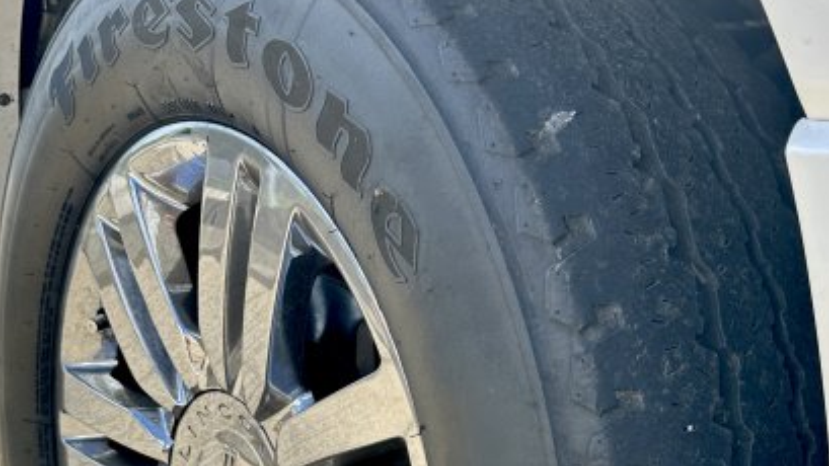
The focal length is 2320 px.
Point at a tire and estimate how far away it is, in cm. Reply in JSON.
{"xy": [532, 444], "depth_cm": 140.5}
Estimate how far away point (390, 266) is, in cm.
148.1
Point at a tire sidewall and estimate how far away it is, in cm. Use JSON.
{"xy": [475, 448], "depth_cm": 143.8}
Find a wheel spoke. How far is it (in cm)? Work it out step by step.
Location: (262, 292)
Endpoints: (252, 410), (274, 175)
Size in pixels = √((274 - 252)² + (410 - 175)²) = 236 px
True size ≈ 16.8 cm
Depth = focal length × true size / size in pixels = 2320 × 16.8 / 236 = 165.2 cm
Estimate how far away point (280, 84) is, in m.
1.559
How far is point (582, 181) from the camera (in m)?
1.412
